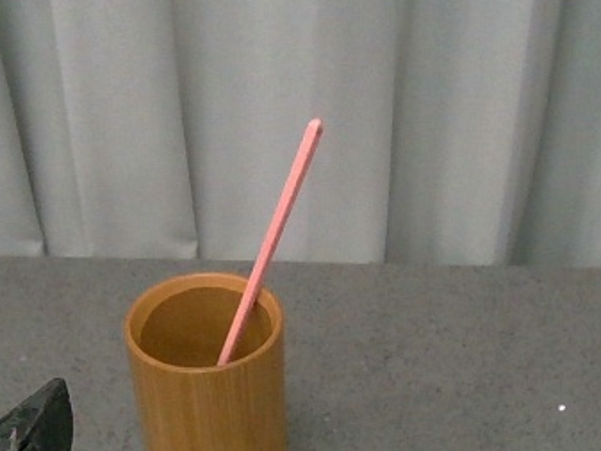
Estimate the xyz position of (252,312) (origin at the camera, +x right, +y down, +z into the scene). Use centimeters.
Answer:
(-2.7, 4.9, 39.3)

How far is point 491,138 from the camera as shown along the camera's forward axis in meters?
0.591

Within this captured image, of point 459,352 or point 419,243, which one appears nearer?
point 459,352

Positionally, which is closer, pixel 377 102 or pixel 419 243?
pixel 377 102

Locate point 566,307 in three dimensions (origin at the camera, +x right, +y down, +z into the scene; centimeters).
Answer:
(22.0, 6.8, 58.8)

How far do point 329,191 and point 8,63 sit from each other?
28.6cm

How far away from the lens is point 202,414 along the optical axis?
1.124 feet

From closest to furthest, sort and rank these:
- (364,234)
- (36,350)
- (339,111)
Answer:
(36,350) → (339,111) → (364,234)

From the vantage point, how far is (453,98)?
592 millimetres

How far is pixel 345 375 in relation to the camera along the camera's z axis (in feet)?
1.684

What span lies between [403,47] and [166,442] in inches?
14.64

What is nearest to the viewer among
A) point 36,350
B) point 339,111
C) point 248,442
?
point 248,442

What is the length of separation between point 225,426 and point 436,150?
0.355m

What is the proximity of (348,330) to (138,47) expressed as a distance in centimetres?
27.2

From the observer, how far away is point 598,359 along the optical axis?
532 millimetres

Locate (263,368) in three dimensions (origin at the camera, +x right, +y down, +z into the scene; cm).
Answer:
(-1.8, 7.0, 34.6)

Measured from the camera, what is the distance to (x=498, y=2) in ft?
1.766

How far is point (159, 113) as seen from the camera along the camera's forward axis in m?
0.571

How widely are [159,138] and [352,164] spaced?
0.161 meters

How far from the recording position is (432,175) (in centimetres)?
63.6

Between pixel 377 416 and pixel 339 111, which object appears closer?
pixel 377 416

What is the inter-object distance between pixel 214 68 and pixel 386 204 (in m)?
0.189

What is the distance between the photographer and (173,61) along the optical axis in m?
0.561
